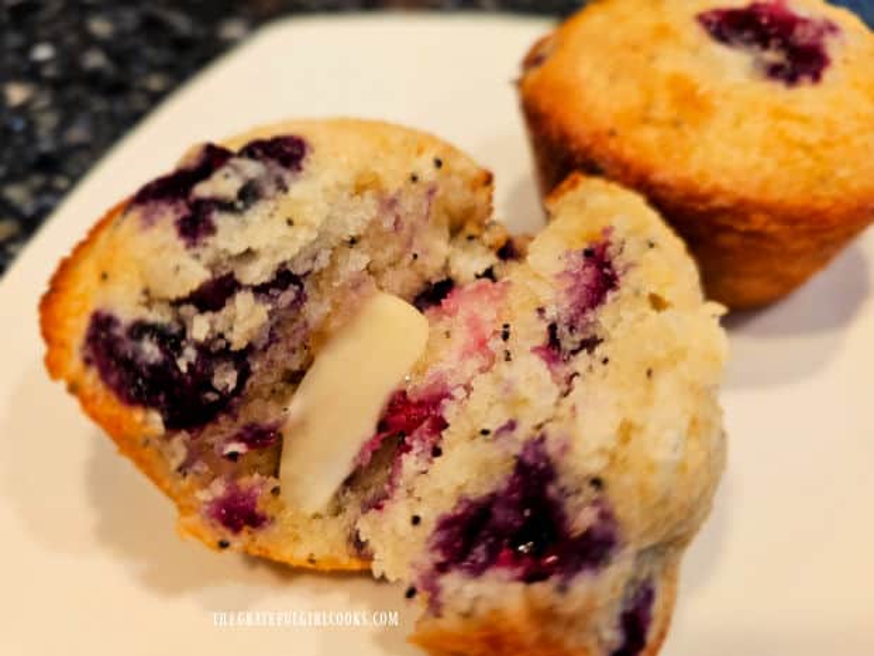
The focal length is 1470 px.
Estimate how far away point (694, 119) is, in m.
0.21
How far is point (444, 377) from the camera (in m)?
0.20
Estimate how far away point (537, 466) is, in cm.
18.1
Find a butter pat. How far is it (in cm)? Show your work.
Location: (347, 397)
Endpoints: (288, 501), (401, 301)
Apparent size = sqrt((401 - 288)^2 + (501 - 301)^2) = 230 px
Physical size ≈ 3.0 cm
Distance from the camera = focal length * physical size / apparent size = 1470 * 3.0 / 230 = 19.2 cm
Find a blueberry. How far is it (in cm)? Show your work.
Location: (522, 528)
Endpoints: (434, 532), (615, 524)
Apparent size = sqrt((615 - 434)^2 + (532 - 524)^2) = 181 px
Physical size ≈ 2.2 cm
Distance from the camera = focal length * physical size / apparent size = 1470 * 2.2 / 181 = 17.9 cm
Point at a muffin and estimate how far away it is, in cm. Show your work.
Location: (257, 311)
Endpoints: (138, 463), (401, 129)
Apparent size = sqrt((401 - 138)^2 + (463 - 129)^2) = 425 px
Physical size ≈ 5.7 cm
Distance from the camera = focal length * physical size / apparent size = 1470 * 5.7 / 425 = 19.7 cm
